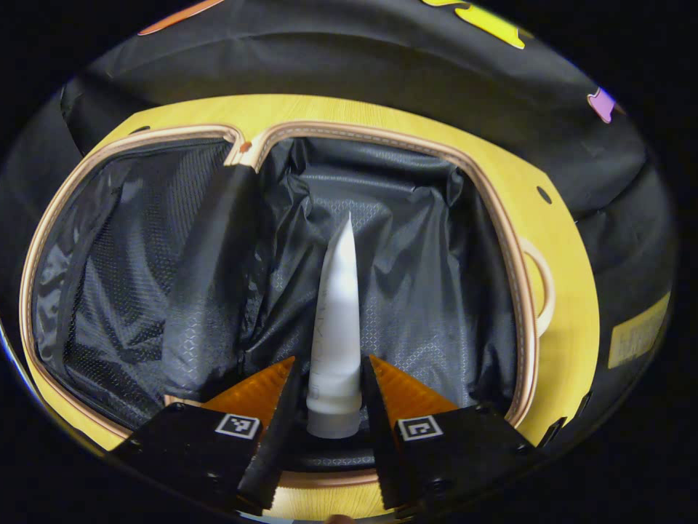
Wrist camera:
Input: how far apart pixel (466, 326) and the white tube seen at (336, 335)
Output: roughly 4.9 inches
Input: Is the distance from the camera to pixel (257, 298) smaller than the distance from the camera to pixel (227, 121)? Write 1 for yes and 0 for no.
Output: 1
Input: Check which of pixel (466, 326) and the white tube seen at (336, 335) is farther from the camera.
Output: pixel (466, 326)
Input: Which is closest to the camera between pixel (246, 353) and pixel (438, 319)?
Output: pixel (246, 353)
